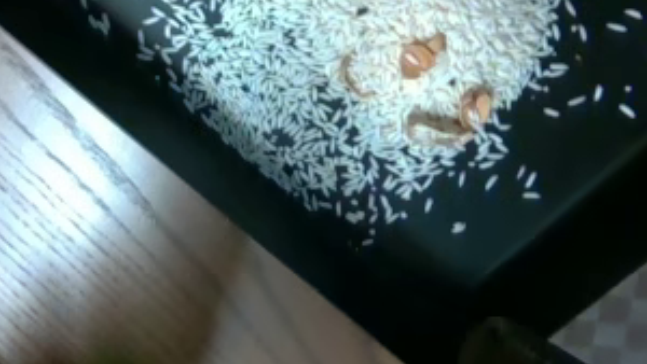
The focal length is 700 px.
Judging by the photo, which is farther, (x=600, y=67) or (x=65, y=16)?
(x=600, y=67)

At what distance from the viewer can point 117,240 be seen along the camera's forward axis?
307 mm

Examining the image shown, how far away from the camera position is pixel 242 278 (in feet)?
1.042

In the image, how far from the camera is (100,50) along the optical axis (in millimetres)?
267

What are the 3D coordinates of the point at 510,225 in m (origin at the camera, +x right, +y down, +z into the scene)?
(0.075, 0.017, 0.310)

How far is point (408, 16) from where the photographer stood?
0.262 metres

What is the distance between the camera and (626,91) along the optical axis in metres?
0.290

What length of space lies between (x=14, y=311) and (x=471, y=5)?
0.794 feet

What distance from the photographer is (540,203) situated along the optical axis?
307 millimetres

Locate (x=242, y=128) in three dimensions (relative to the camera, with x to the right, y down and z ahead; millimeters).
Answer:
(-33, -22, 286)

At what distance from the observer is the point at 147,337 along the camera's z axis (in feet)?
1.073

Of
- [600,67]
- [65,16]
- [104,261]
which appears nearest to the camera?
[65,16]

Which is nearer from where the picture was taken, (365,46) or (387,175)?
(365,46)

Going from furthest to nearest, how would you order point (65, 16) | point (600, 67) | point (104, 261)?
1. point (104, 261)
2. point (600, 67)
3. point (65, 16)

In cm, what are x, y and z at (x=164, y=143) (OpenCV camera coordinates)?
(-6.0, -1.5, 26.1)

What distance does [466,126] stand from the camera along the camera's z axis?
0.937 ft

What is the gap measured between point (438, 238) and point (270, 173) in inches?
2.98

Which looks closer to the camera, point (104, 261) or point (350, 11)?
point (350, 11)

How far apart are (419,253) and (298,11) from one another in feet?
0.379

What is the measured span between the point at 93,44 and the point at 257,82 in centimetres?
6.8

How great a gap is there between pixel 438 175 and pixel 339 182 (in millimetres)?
40

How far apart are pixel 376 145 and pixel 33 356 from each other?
7.58 inches

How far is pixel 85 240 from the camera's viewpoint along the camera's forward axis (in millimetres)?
306
